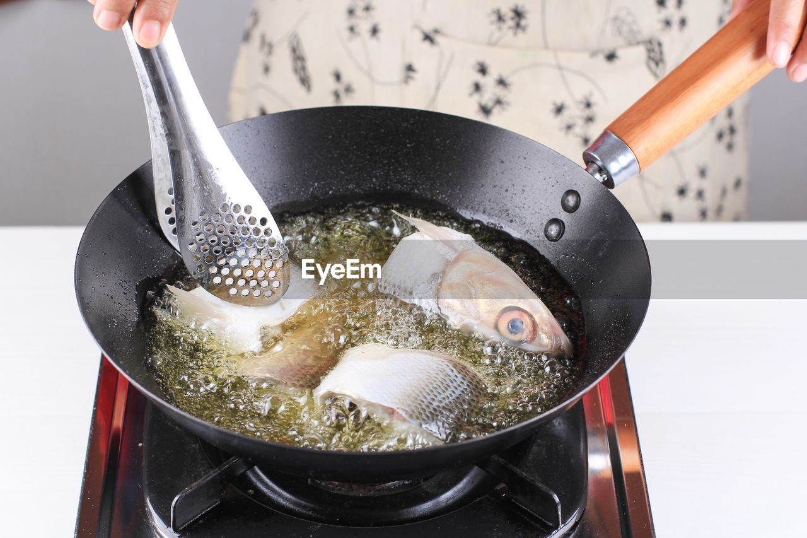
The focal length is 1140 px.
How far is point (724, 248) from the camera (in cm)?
74.8
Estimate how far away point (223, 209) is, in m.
0.633
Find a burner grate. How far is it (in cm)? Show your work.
Position in the image: (394, 492)
Opposite edges: (174, 499), (584, 480)
Apparent size = √((584 - 174)² + (499 - 480)²) = 410 px
Physical size ≈ 20.2 cm
Distance from the camera = focal length × physical size / apparent size = 1140 × 20.2 / 410 = 56.2 cm
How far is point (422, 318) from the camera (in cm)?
65.1
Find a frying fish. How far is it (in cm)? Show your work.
Position in the image: (469, 288)
Opposite edges: (396, 246), (570, 347)
Apparent size = √((570 - 396)² + (347 - 246)²) = 201 px
Physical size ≈ 11.5 cm
Distance from the camera = focal length × physical size / apparent size = 1140 × 11.5 / 201 = 65.2 cm
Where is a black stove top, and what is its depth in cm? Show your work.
Position in the image: (287, 505)
Opposite edges: (85, 480), (642, 480)
Apparent size = 642 - 85 = 557 px
Physical size ≈ 27.6 cm
Distance from the camera = focal length × physical size / apparent size = 1140 × 27.6 / 557 = 56.5 cm
